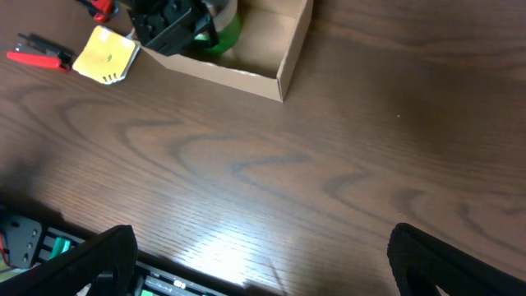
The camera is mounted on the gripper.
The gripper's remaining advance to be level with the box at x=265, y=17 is 378 mm.
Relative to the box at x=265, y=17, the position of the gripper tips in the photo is lower.
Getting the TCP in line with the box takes 5 mm to the right and 82 mm up.
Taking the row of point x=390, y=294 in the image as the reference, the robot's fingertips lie above it.
